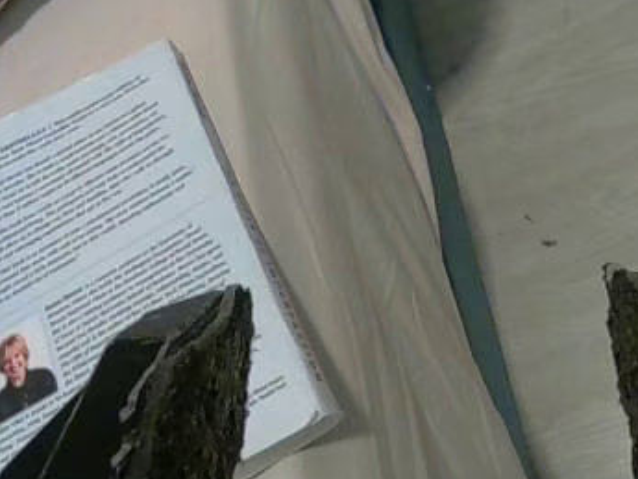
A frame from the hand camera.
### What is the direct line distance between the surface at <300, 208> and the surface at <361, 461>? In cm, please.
11.2 cm

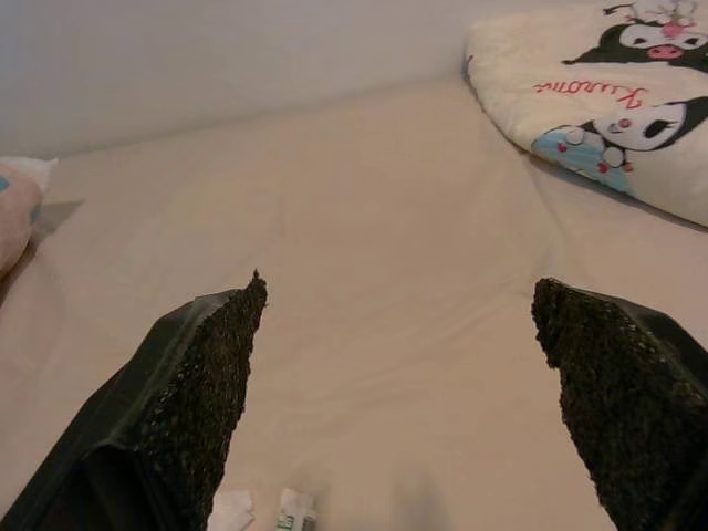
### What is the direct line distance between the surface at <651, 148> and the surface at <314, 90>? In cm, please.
59.4 cm

